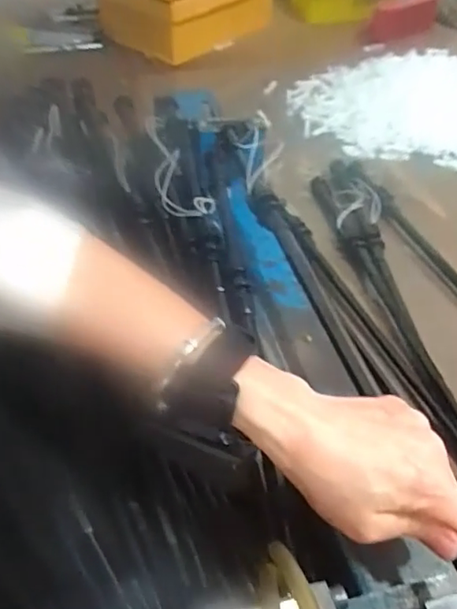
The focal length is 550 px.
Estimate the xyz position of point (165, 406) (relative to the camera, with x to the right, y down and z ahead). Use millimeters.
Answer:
(-40, 67, 345)

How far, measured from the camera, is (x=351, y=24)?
44.93 inches

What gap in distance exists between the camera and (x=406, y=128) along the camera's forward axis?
3.254 feet

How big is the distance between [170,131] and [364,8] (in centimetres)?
71.6

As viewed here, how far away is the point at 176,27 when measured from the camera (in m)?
0.98

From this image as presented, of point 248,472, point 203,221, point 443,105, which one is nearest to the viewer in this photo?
point 248,472

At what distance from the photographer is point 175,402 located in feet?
1.13

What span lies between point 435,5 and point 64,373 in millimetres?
1074

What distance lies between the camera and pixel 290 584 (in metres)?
0.21

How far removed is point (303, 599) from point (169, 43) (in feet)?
3.17

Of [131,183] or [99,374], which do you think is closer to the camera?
[99,374]

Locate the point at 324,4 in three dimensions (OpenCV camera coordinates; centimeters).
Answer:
(17.9, -53.4, 110.3)

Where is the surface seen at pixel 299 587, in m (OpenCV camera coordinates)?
(0.030, 0.119, 0.213)

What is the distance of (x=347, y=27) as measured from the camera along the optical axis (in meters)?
1.15

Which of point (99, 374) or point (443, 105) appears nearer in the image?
point (99, 374)

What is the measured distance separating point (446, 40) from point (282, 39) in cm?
31.8

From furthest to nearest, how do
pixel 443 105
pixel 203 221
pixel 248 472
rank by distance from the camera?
pixel 443 105, pixel 203 221, pixel 248 472

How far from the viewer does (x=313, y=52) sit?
116.2 centimetres

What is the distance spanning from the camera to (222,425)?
0.34 metres

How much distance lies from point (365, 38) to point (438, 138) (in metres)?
0.30

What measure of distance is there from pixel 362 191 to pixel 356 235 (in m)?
0.08

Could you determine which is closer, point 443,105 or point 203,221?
point 203,221

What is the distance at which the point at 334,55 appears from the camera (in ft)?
3.81
